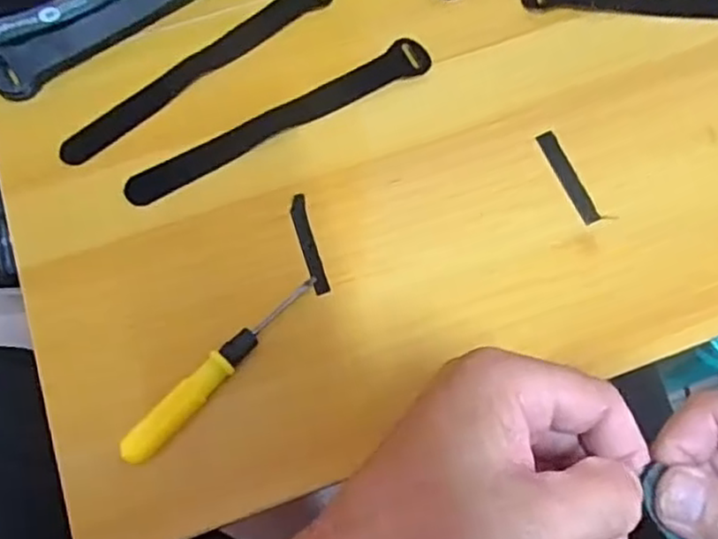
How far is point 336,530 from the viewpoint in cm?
23.3

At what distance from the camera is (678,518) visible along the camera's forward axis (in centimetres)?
24.7

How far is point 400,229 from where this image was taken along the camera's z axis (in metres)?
0.397

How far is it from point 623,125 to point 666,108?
28 millimetres

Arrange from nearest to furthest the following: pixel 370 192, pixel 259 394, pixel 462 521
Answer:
1. pixel 462 521
2. pixel 259 394
3. pixel 370 192

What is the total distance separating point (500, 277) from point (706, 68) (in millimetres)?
184

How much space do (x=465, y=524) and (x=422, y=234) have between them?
7.99 inches

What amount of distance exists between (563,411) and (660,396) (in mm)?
274

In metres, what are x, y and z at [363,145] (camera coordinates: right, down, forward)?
(0.003, -0.073, 0.411)

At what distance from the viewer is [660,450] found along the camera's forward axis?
26.2 centimetres

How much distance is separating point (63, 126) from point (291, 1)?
0.162 meters

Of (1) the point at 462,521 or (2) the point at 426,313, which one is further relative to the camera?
(2) the point at 426,313

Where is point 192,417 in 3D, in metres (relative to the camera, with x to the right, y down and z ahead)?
(-0.084, 0.075, 0.350)

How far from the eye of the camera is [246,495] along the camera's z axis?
0.347 m

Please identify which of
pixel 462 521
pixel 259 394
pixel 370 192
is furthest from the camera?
pixel 370 192

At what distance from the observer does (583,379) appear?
0.253 meters

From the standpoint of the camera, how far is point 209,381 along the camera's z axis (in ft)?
1.160

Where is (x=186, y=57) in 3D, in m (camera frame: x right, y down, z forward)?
(-0.107, -0.131, 0.431)

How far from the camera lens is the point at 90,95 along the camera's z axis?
0.416 meters

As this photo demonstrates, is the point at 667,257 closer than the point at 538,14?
Yes

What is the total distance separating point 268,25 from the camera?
44.2 cm

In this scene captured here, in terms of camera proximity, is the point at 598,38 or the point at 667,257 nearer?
the point at 667,257

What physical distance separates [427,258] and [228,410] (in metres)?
0.136
